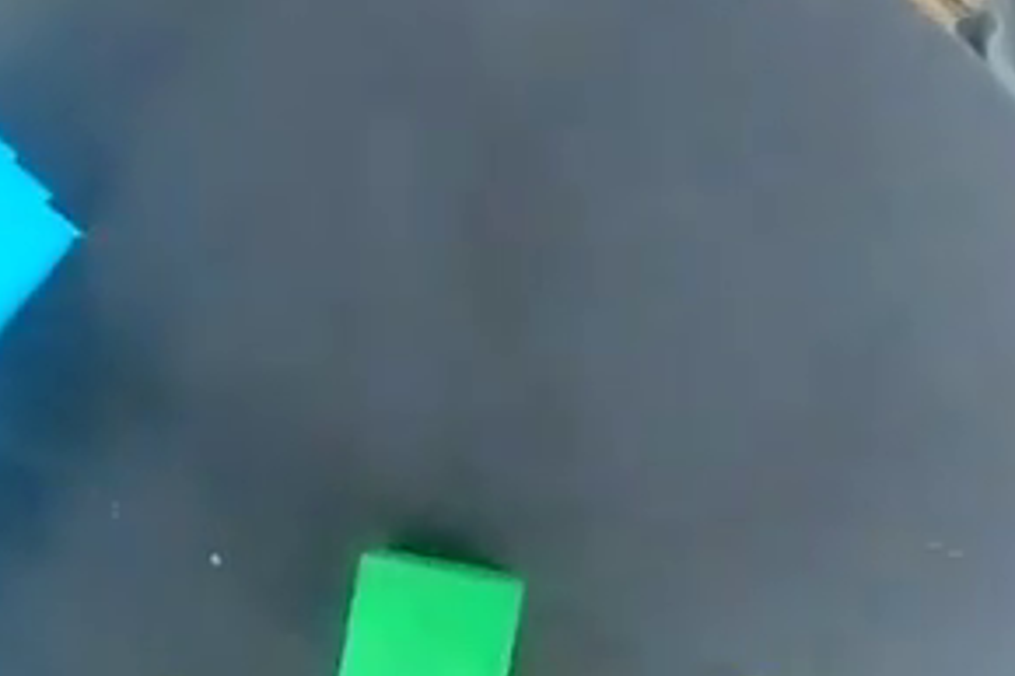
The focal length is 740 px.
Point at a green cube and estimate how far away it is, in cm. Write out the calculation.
Position in the image: (432, 632)
Endpoints: (346, 626), (508, 657)
Span in pixels = √((508 − 346)² + (657 − 626)²) = 165 px
True span ≈ 2.9 cm
Depth = focal length × true span / span in pixels = 740 × 2.9 / 165 = 13.0 cm
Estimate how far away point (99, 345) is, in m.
0.17
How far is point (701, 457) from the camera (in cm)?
15.6
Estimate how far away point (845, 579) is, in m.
0.15
